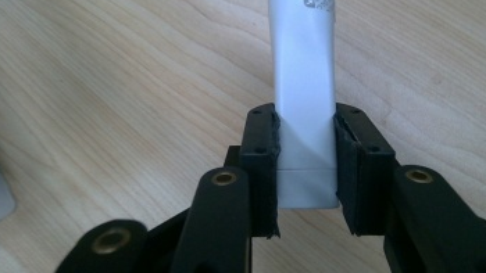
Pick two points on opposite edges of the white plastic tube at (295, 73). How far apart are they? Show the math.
True span ≈ 1.9 cm
Endpoints: (275, 74), (332, 73)
Apparent span = √((332 − 275)² + (74 − 73)²) = 57 px
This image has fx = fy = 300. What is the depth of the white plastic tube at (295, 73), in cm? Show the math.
Distance = focal length × true span / apparent span = 300 × 1.9 / 57 = 10.0 cm
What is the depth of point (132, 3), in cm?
17.0
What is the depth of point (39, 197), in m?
0.142
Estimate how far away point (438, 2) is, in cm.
16.7
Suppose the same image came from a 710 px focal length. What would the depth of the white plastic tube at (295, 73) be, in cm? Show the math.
Distance = focal length × true span / apparent span = 710 × 1.9 / 57 = 23.7 cm
